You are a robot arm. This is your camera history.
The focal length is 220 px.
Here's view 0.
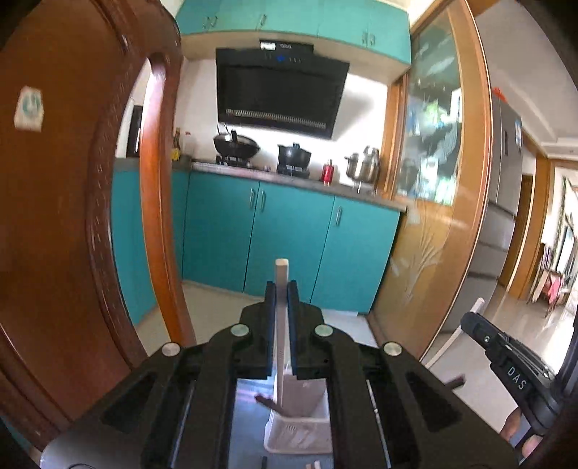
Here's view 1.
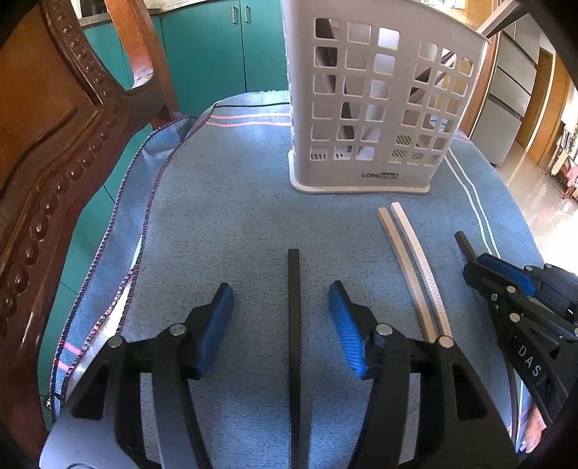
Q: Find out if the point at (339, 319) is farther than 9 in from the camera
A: Nope.
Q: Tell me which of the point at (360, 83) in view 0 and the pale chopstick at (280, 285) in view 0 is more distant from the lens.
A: The point at (360, 83) in view 0, it's more distant.
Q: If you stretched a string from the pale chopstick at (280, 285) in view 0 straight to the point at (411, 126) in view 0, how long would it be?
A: Estimated: 59.8 in.
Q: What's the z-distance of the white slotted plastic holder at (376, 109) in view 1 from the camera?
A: It's roughly 4.5 in from the lens.
